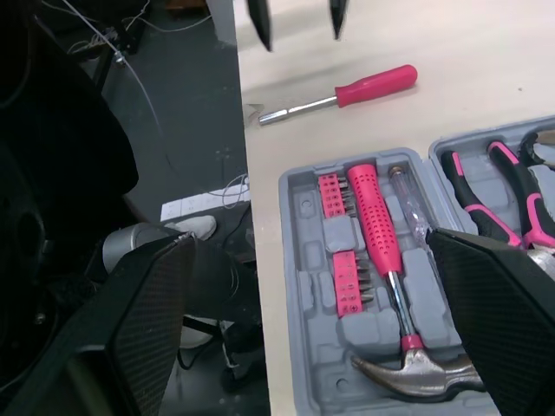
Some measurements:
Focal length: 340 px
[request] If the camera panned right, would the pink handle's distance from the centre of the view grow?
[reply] no
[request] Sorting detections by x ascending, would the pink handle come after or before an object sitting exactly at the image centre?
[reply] after
